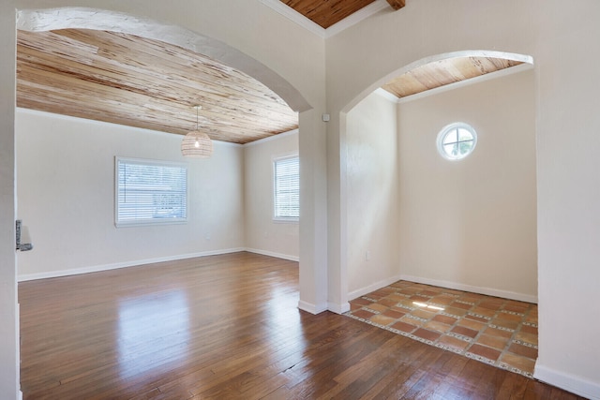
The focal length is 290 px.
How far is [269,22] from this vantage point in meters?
2.72

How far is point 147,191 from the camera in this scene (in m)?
6.07

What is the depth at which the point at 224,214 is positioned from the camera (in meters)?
7.31

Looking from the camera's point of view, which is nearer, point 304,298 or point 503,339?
point 503,339

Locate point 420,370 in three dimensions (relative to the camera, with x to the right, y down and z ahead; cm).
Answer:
(86, 122, 211)

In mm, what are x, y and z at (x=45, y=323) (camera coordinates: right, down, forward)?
(-2603, 1266, 3002)

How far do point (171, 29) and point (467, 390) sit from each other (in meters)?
3.16

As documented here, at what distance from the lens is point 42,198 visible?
4.88 meters

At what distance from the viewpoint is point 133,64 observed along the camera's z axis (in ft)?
10.5

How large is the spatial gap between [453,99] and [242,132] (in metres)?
4.09

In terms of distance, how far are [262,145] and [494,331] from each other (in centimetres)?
575

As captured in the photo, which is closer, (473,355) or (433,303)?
(473,355)

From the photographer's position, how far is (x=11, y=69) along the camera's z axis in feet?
5.07

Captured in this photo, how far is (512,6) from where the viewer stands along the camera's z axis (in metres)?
2.04

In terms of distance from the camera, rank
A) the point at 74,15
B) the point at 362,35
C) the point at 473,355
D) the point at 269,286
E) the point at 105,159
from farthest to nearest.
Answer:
1. the point at 105,159
2. the point at 269,286
3. the point at 362,35
4. the point at 473,355
5. the point at 74,15

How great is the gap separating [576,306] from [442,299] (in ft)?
6.17

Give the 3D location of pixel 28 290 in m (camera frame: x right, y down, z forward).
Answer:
(-3.83, 1.28, 4.14)

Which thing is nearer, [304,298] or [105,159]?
[304,298]

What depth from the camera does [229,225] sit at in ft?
24.3

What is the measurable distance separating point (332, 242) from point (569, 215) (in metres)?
1.96

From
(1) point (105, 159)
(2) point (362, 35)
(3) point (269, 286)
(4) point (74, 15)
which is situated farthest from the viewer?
(1) point (105, 159)

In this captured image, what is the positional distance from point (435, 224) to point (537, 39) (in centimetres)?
270

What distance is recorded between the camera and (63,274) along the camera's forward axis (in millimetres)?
5020
